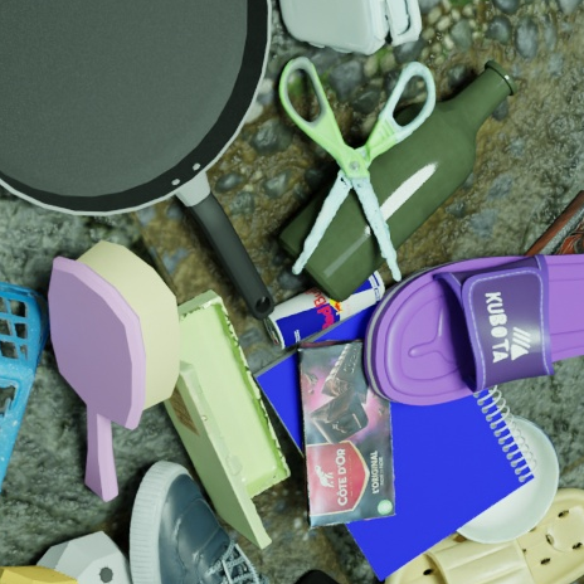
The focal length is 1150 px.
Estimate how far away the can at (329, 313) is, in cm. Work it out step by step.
Opposite edges: (268, 334), (381, 278)
Physical size parallel to the image plane ≈ 9.8 cm
Apparent size = √((381 − 268)² + (334 − 278)²) = 126 px
Depth = focal length × physical size / apparent size = 1150 × 9.8 / 126 = 89.4 cm
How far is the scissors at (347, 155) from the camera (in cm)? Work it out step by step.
Opposite edges: (298, 57), (298, 274)
Physical size parallel to the image plane ≈ 15.2 cm
Apparent size = 274 − 57 = 217 px
Depth = focal length × physical size / apparent size = 1150 × 15.2 / 217 = 80.6 cm
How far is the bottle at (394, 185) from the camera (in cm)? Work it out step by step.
Opposite edges: (311, 64), (312, 280)
Physical size parallel to the image plane ≈ 16.0 cm
Apparent size = √((312 − 311)² + (280 − 64)²) = 216 px
Depth = focal length × physical size / apparent size = 1150 × 16.0 / 216 = 85.2 cm
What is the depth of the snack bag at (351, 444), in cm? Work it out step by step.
Opposite edges: (341, 343), (352, 522)
Physical size parallel to the image plane ≈ 14.5 cm
Apparent size = √((352 − 341)² + (522 − 343)²) = 179 px
Depth = focal length × physical size / apparent size = 1150 × 14.5 / 179 = 93.2 cm
